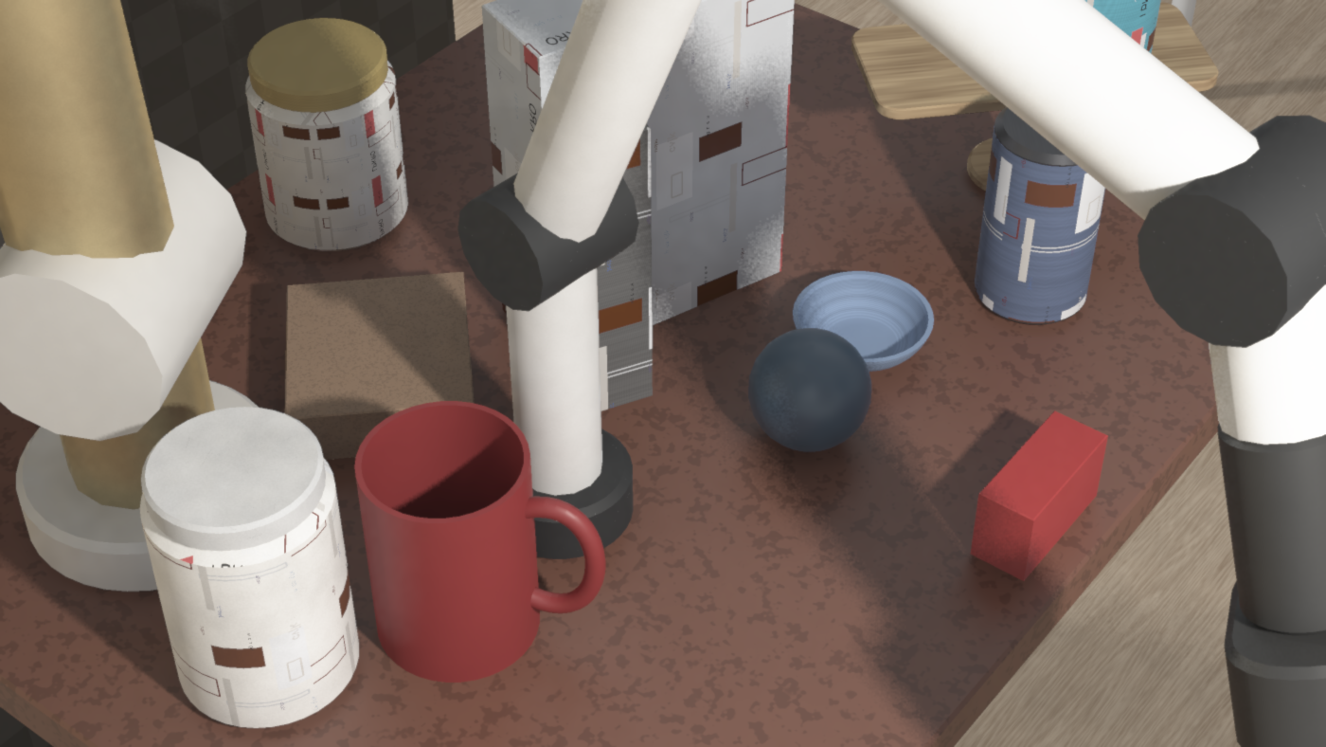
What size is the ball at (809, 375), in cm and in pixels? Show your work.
Physical size ~ 6.5 cm
Opposite edges: (809, 328), (809, 451)
Size in pixels = 451 - 328 = 123 px
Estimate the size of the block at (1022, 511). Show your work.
Physical size ~ 9.0 cm
Opposite edges: (982, 559), (1093, 429)
Size in pixels = sqrt((1093 - 982)**2 + (559 - 429)**2) = 171 px
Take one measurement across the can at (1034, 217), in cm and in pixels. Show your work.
Physical size ~ 6.4 cm
Opposite edges: (983, 211), (1097, 226)
Size in pixels = sqrt((1097 - 983)**2 + (226 - 211)**2) = 115 px
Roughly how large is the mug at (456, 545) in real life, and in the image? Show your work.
Physical size ~ 13.5 cm
Opposite edges: (369, 432), (531, 643)
Size in pixels = sqrt((531 - 369)**2 + (643 - 432)**2) = 266 px
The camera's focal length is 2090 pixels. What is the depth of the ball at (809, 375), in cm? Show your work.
Distance from the camera = focal length * physical size / size in pixels = 2090 * 6.5 / 123 = 110.4 cm
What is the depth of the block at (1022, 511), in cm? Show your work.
Distance from the camera = focal length * physical size / size in pixels = 2090 * 9.0 / 171 = 110.0 cm
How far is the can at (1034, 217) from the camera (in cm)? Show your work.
Distance from the camera = focal length * physical size / size in pixels = 2090 * 6.4 / 115 = 116.3 cm
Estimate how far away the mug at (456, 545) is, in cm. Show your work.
Distance from the camera = focal length * physical size / size in pixels = 2090 * 13.5 / 266 = 106.1 cm
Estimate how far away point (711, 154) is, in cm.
116.4
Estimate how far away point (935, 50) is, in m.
1.273
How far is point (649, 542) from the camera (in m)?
1.091
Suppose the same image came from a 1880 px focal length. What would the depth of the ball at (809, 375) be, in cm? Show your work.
Distance from the camera = focal length * physical size / size in pixels = 1880 * 6.5 / 123 = 99.3 cm
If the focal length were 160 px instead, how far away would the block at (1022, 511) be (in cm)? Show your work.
Distance from the camera = focal length * physical size / size in pixels = 160 * 9.0 / 171 = 8.4 cm
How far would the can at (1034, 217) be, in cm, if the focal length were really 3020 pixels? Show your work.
Distance from the camera = focal length * physical size / size in pixels = 3020 * 6.4 / 115 = 168.1 cm
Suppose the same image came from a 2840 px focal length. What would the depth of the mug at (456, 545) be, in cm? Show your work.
Distance from the camera = focal length * physical size / size in pixels = 2840 * 13.5 / 266 = 144.1 cm
